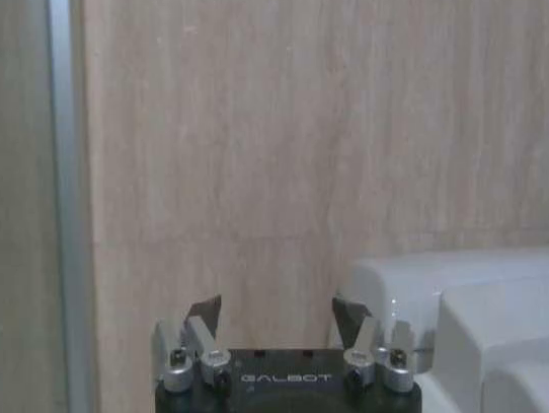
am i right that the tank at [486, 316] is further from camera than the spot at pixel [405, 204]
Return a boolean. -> false
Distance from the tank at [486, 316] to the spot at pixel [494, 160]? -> about 383 millimeters
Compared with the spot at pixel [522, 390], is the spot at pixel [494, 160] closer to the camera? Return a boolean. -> false
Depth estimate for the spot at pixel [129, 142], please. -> about 461 millimeters
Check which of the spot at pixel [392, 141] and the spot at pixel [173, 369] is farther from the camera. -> the spot at pixel [392, 141]
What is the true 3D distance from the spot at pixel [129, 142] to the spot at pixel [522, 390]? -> about 480 millimeters
